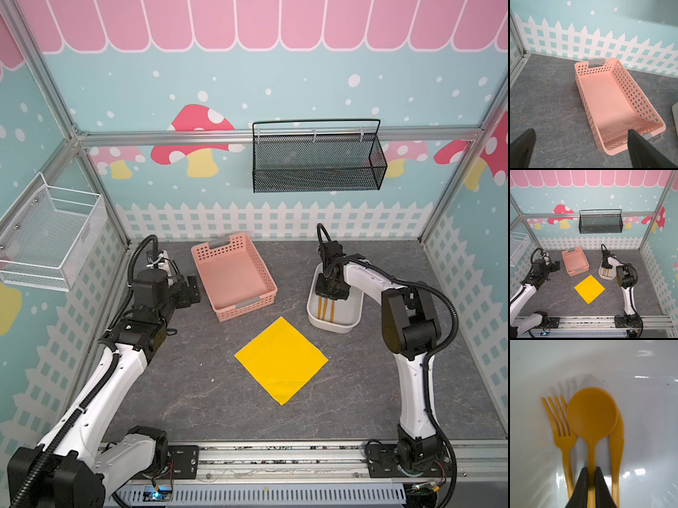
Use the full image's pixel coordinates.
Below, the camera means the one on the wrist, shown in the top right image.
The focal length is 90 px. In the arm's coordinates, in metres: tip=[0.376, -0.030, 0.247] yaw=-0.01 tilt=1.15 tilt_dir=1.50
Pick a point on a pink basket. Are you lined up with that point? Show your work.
Pink basket: pixel (608, 98)
Spot straight below the gripper: (569, 153)
Gap right in the image ≈ 0.154 m
Gap up in the image ≈ 0.175 m
Image right, in the arm's axes = (cos(yaw), sin(yaw)) = (cos(-0.01), sin(-0.01)) = (1.000, -0.010)
Image up, in the arm's axes = (-sin(yaw), cos(yaw)) = (0.010, 1.000)
Move = gap right * image right + gap up * image up = 0.154 * (1.000, -0.010) + 0.175 * (0.010, 1.000) = (0.156, 0.173) m
New position = tip + move = (0.376, -0.030) + (0.156, 0.173) = (0.532, 0.143) m
Length of the move = sqrt(0.156^2 + 0.173^2) = 0.233 m
Lined up (within 0.02 m)? 0.233 >= 0.02, so no
